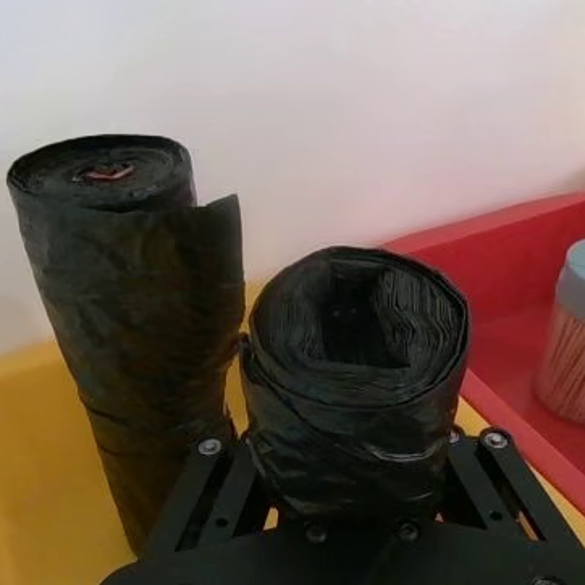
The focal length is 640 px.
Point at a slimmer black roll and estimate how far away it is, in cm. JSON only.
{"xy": [138, 267], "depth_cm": 15.6}
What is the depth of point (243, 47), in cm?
25.3
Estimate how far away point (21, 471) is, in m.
0.260
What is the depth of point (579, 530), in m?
0.181
